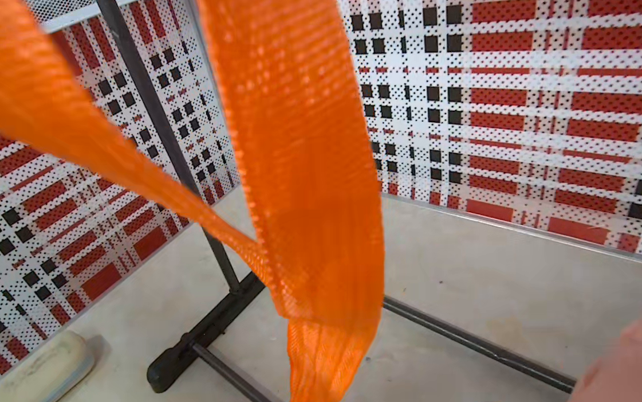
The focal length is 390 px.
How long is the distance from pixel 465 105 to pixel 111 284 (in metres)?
0.682

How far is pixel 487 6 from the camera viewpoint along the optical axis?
49.1 centimetres

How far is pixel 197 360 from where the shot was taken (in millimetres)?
491

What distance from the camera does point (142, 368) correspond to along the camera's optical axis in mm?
493

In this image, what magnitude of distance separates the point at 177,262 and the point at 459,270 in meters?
0.457

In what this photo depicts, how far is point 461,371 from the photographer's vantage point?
0.433m

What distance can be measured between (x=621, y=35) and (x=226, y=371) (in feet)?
1.797

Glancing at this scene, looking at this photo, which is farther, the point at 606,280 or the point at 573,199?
the point at 573,199

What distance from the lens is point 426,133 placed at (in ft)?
2.089

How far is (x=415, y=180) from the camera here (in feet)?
2.306

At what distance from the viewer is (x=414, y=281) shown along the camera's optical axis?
0.542 metres

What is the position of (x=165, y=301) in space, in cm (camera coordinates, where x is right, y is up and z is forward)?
(-25.1, -15.1, 58.5)

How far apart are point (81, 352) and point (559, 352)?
0.581 metres

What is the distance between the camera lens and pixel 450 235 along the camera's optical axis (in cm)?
60.2

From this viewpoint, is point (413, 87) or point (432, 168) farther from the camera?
point (432, 168)

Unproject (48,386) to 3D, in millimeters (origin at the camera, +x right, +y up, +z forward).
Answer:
(-354, -225, 452)

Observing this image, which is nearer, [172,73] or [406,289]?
[406,289]

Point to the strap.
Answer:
[294,117]
